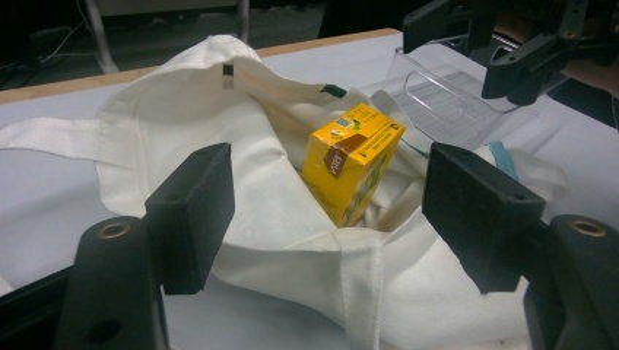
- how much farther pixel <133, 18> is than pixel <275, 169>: 1.532 metres
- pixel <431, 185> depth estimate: 0.100 metres
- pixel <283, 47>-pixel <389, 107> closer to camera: Pixel <389, 107>
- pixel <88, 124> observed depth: 0.178 metres
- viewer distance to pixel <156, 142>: 0.227 metres
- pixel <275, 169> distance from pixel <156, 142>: 0.089 metres
